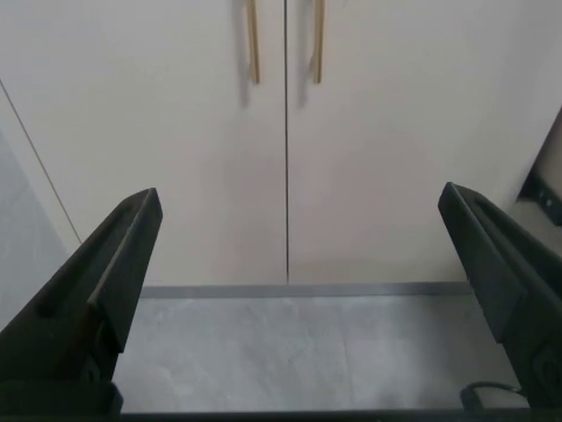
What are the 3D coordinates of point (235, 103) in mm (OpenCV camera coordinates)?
(-68, -159, 572)

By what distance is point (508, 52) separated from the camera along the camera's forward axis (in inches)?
20.80

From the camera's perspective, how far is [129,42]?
1.672 feet

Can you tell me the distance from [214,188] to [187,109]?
0.152 meters

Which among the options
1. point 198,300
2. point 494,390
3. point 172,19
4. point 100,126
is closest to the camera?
point 172,19

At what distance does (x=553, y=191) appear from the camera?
621 millimetres

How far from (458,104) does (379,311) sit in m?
0.537

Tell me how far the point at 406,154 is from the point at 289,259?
0.321m

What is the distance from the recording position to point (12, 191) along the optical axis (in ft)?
1.996

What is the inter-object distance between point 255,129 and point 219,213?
0.624 feet

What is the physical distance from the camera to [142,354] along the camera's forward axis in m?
0.851

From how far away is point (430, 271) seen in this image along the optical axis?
2.744ft

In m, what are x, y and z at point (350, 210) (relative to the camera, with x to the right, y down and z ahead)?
(0.129, 0.000, 0.716)

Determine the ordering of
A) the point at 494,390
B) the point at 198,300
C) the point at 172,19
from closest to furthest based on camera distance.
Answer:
the point at 172,19
the point at 494,390
the point at 198,300

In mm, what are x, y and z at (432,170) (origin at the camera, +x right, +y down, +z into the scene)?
(258, -68, 657)

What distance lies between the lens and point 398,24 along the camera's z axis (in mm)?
503

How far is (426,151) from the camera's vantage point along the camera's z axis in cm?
63.3

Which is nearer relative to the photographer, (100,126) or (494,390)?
(100,126)

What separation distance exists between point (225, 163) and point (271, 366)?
0.470 m

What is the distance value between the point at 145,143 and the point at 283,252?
0.345 meters

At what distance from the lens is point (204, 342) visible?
2.868ft

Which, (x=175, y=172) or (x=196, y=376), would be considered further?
(x=196, y=376)
